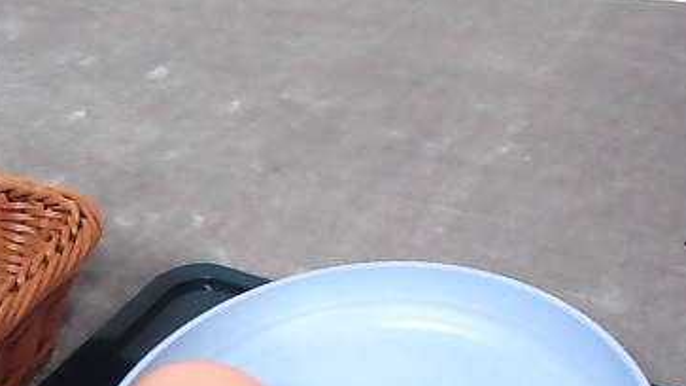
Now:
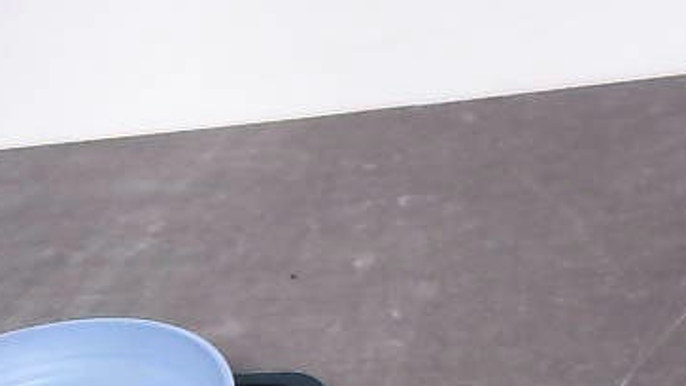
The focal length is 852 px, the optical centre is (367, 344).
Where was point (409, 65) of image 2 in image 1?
out of view
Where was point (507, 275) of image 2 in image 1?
out of view
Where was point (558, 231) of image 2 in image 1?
out of view
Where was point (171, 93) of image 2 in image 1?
out of view
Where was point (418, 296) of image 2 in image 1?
out of view
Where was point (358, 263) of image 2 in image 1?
out of view
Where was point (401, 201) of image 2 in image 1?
out of view
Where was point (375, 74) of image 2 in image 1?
out of view
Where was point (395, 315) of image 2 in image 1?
out of view
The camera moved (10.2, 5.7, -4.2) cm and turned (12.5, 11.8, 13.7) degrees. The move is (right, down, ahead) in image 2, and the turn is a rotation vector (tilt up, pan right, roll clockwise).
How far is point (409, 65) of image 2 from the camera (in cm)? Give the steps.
In image 1: out of view, so can't triangulate
Depth ≈ 67.7 cm
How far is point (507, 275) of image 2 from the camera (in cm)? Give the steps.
In image 1: out of view, so can't triangulate
Depth ≈ 44.1 cm
